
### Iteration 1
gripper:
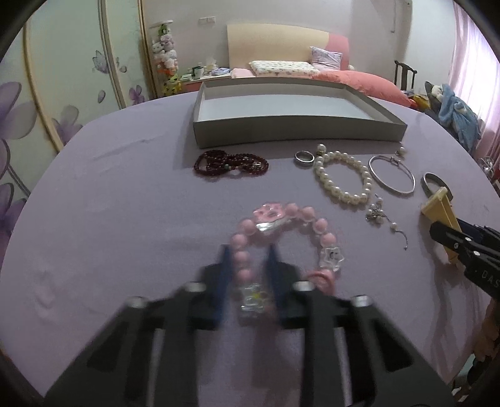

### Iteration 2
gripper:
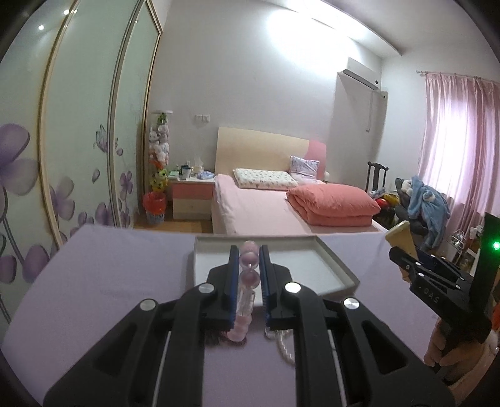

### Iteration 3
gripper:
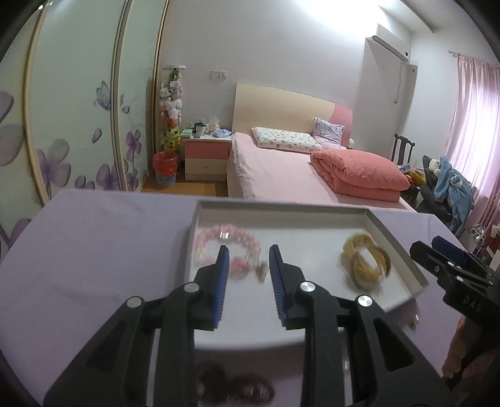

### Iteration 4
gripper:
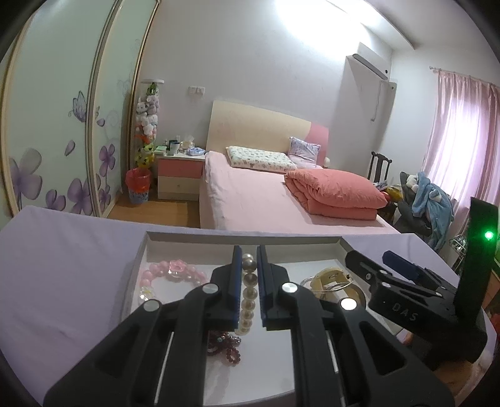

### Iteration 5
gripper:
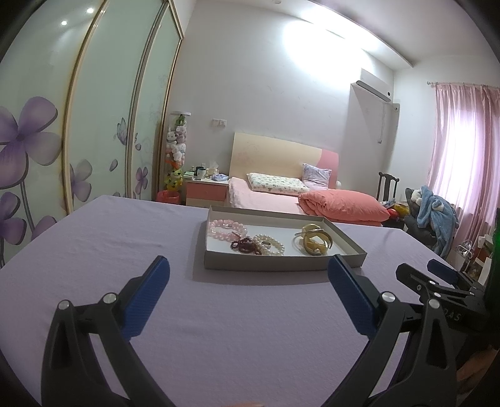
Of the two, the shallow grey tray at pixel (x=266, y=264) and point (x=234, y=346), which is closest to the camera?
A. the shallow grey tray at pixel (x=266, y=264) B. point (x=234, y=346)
B.

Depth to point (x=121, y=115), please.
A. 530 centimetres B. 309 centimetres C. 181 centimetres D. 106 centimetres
D.

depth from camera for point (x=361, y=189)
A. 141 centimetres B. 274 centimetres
B.

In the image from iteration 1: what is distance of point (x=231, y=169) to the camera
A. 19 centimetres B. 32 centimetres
A.

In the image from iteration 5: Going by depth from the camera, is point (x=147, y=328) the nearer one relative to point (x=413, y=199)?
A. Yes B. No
A.

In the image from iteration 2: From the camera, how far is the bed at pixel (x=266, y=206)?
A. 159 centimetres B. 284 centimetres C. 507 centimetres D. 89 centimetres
A.

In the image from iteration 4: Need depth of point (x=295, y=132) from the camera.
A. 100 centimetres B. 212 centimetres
B.

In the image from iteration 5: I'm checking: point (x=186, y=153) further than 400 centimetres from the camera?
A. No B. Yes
A.

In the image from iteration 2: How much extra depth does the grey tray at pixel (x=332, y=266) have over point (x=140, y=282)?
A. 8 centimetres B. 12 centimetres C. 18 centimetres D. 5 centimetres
B.

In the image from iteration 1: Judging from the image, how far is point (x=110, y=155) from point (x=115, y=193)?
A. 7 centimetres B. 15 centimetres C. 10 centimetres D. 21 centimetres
C.

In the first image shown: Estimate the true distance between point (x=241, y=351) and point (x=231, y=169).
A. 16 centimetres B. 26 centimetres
A.

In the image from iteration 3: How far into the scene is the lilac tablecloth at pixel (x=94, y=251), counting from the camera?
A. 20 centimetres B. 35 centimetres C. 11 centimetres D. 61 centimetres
A.

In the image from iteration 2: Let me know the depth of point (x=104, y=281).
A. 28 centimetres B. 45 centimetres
A.

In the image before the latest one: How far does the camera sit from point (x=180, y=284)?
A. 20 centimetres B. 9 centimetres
A.

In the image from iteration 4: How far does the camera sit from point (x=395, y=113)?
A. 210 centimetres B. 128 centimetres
A.

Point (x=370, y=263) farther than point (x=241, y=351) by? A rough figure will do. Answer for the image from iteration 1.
3 centimetres.

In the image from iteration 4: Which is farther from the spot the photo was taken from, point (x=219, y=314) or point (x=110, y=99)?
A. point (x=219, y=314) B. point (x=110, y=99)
B.

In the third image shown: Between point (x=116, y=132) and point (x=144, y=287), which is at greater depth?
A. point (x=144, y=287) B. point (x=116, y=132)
B.

